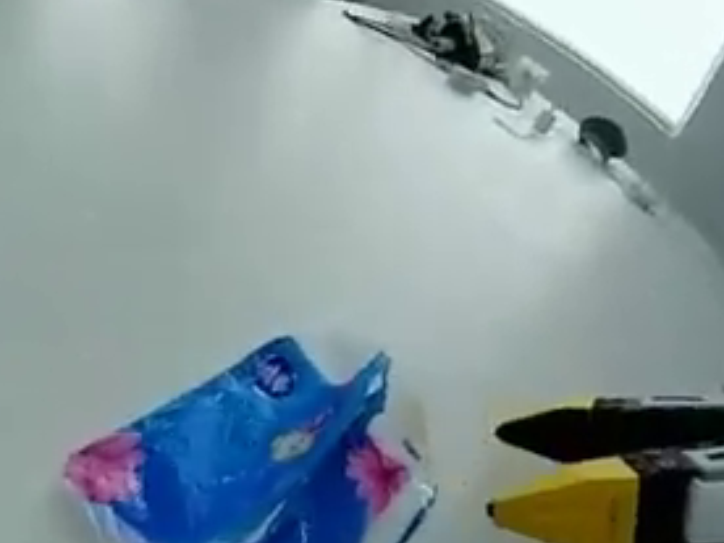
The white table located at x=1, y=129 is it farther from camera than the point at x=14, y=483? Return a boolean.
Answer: true
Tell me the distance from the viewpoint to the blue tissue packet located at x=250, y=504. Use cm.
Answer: 16.9 cm
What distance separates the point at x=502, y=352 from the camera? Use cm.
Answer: 36.1 cm
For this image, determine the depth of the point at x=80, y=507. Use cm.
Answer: 16.1 cm
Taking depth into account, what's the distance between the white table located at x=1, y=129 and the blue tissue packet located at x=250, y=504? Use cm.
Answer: 30.7 cm
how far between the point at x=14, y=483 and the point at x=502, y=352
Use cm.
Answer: 29.9 cm
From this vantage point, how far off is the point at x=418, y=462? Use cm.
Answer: 25.2 cm
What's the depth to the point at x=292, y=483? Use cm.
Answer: 18.0 cm
